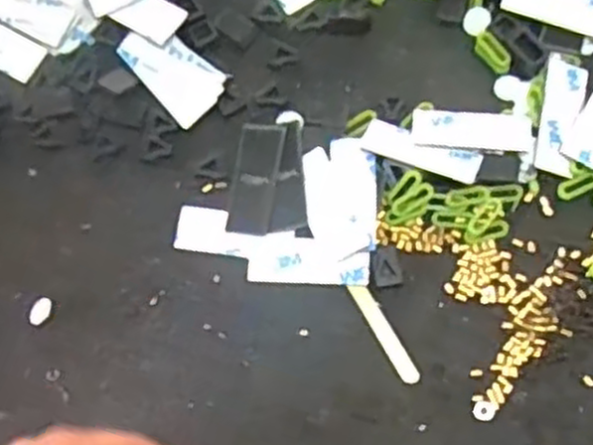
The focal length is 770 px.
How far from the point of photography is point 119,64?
14.46 inches

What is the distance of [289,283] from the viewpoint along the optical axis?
326mm

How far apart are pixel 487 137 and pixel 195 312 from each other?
0.484 feet

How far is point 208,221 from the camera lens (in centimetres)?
34.1

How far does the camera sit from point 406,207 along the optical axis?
13.04 inches

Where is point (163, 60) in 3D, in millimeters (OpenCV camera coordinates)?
(-59, -71, 363)

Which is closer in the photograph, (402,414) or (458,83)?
(402,414)

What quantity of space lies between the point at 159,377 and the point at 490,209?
158 mm

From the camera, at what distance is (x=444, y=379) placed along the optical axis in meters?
0.308

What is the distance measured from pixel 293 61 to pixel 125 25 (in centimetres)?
7.9

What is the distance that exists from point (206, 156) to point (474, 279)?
5.10 inches

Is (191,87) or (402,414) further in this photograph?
(191,87)

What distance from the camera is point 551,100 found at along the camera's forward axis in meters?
0.340

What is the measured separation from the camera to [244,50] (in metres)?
0.367

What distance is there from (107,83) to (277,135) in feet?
0.267

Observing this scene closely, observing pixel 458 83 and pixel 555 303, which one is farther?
pixel 458 83

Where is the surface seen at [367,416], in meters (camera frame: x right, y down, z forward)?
(0.029, 0.080, 0.305)

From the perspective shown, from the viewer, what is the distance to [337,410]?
0.307 metres

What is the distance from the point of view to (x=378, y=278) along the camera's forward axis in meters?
0.322

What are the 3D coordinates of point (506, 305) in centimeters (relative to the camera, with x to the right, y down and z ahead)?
(8.8, 3.5, 31.6)
